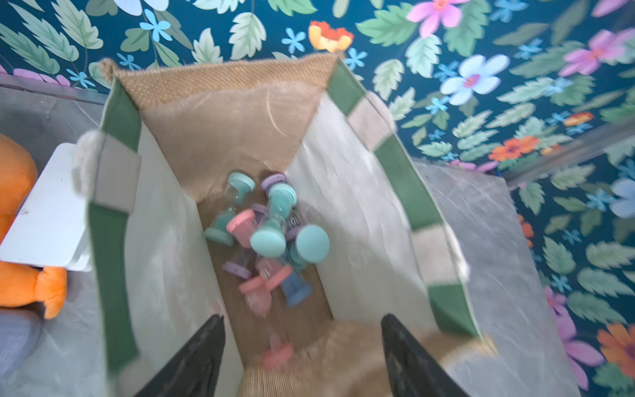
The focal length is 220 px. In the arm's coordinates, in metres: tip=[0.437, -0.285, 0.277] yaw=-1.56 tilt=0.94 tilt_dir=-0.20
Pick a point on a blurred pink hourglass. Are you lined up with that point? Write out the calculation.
Blurred pink hourglass: at (278, 350)
Where the gripper would land, going straight down: (257, 316)
Gap right in the picture ≈ 0.031 m
Gap up in the picture ≈ -0.038 m
Picture right, in the arm's axes = (cos(yaw), sin(yaw)) = (cos(-1.56), sin(-1.56)) = (0.011, -1.000)
Picture up, in the arm's axes = (-sin(yaw), cos(yaw)) = (1.000, 0.011)
Move = gap right × picture right + gap up × picture up = 0.031 × (0.011, -1.000) + (-0.038) × (1.000, 0.011) = (-0.038, -0.031) m
Goal = tip + move = (0.437, -0.285) + (-0.038, -0.031) = (0.399, -0.316) m
Distance to move = √((-0.038)² + (-0.031)²) = 0.049 m
Lined up (within 0.02 m)? 0.049 ≥ 0.02, so no
